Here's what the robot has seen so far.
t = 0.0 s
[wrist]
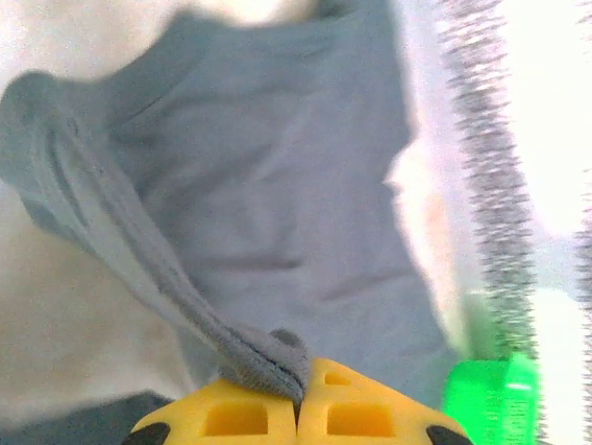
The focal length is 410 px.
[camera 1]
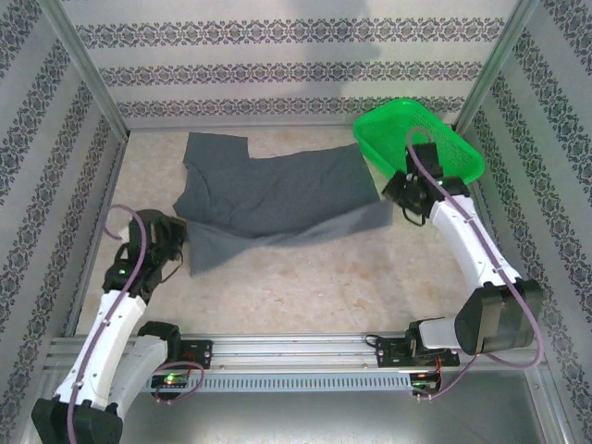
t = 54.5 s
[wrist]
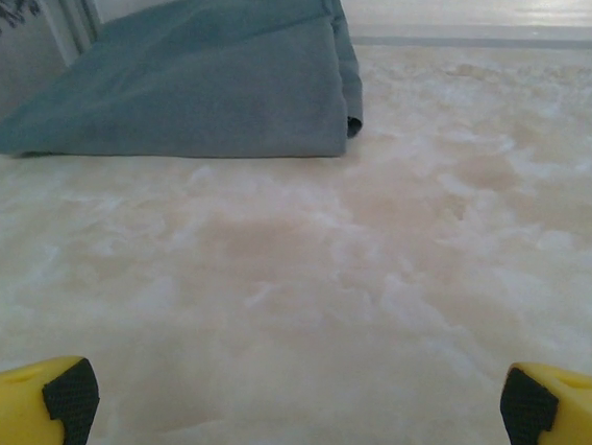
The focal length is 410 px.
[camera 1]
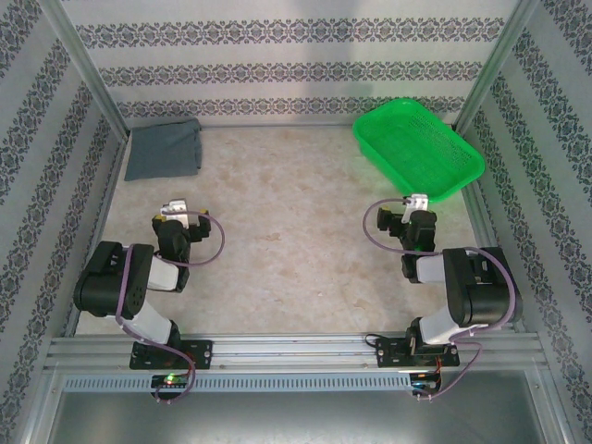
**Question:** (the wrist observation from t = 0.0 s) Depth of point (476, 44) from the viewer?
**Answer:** approximately 0.499 metres

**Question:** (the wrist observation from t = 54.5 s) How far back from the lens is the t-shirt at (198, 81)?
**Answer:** approximately 0.275 metres

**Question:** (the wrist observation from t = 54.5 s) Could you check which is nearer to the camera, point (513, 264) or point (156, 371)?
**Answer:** point (156, 371)

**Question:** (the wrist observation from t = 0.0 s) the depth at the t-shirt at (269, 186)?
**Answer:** approximately 0.336 metres

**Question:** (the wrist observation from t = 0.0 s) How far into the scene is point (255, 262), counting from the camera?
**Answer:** approximately 0.325 metres

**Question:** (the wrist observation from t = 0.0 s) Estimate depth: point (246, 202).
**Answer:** approximately 0.317 metres

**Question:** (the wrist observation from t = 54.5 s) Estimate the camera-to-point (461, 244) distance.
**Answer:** approximately 0.209 metres

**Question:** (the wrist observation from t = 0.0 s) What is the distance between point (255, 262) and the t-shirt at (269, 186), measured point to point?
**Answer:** approximately 0.063 metres

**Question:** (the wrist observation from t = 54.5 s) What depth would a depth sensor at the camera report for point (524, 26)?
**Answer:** approximately 0.405 metres

